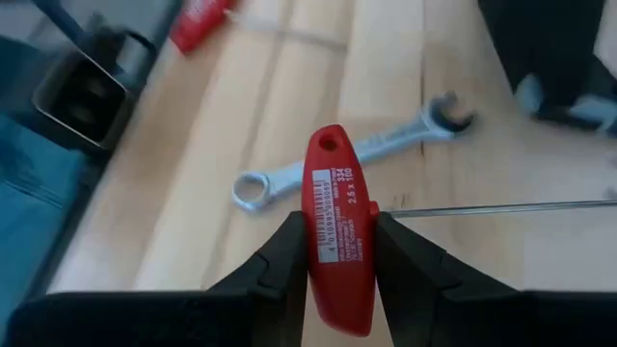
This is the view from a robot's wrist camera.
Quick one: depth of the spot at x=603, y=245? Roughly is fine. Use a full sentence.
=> Measured from the camera, the spot at x=603, y=245 is 12 cm away.
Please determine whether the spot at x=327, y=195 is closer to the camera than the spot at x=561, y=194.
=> Yep
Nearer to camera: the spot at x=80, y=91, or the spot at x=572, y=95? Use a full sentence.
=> Looking at the spot at x=80, y=91 and the spot at x=572, y=95, what sits nearer the lens is the spot at x=572, y=95.
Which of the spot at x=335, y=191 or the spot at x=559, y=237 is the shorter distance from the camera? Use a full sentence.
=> The nearer to the camera, of the spot at x=335, y=191 and the spot at x=559, y=237, is the spot at x=335, y=191.
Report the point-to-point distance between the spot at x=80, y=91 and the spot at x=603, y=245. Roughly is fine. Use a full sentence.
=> From the spot at x=80, y=91 to the spot at x=603, y=245 it is 26 cm.
